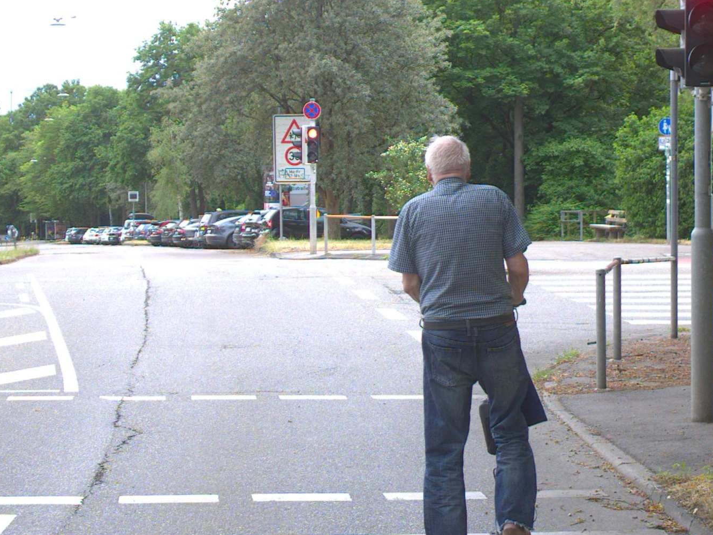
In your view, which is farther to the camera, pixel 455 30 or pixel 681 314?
pixel 455 30

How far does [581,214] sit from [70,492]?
49952mm

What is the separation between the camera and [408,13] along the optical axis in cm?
5284

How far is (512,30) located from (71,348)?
4384cm

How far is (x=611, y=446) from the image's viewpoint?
11.6 metres

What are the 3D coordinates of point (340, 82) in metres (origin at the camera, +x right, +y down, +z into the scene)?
(-0.46, -5.11, 51.04)

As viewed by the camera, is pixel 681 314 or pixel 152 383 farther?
pixel 681 314

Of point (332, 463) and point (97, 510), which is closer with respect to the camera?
point (97, 510)

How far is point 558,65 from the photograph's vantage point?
60.5 m

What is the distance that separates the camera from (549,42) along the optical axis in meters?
63.7

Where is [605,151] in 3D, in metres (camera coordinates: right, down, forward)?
(8.12, -3.76, 59.75)

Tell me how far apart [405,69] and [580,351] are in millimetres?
34313

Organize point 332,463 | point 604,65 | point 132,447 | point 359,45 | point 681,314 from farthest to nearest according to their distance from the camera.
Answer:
point 604,65
point 359,45
point 681,314
point 132,447
point 332,463

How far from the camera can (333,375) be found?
16.2 m

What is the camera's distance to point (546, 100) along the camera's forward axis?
200 ft

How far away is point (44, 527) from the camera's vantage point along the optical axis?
8855 mm

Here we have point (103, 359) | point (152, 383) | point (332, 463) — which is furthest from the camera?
point (103, 359)

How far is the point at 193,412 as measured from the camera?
13714 mm

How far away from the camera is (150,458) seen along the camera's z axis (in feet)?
36.8

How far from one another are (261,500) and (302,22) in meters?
42.7

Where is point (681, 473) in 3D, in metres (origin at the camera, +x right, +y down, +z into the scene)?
(1.84, 1.16, 10.36)

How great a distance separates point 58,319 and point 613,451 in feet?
38.8

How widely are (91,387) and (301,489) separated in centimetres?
530
